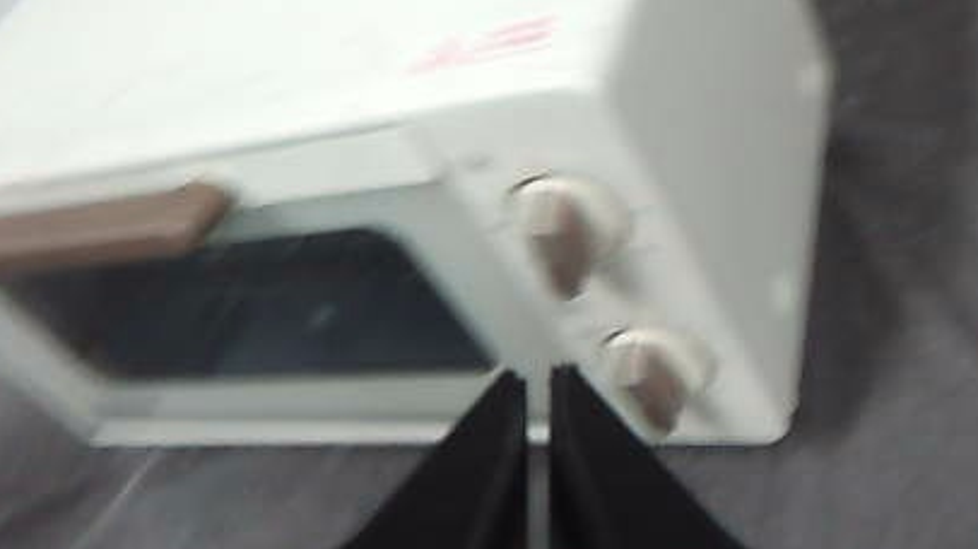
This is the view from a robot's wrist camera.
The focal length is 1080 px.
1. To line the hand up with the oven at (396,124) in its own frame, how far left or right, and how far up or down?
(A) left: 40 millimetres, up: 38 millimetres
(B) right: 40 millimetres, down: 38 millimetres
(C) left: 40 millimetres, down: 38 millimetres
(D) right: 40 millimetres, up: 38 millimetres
(C)
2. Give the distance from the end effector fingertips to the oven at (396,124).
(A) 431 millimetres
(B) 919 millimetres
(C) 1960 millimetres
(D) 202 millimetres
(D)
